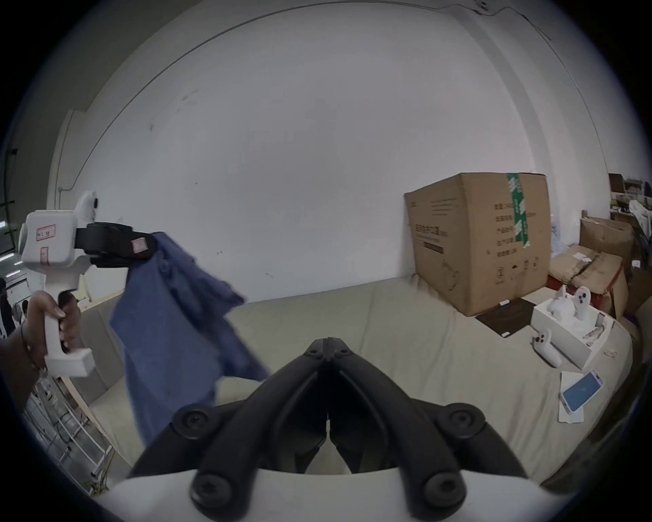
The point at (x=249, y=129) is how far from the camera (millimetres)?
~1031 mm
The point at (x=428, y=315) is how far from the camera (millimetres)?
~647 mm
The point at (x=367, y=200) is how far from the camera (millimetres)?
~1084 mm
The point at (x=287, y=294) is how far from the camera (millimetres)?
~1234 mm
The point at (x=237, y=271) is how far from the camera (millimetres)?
~1233 mm
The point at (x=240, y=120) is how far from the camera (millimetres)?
~1018 mm
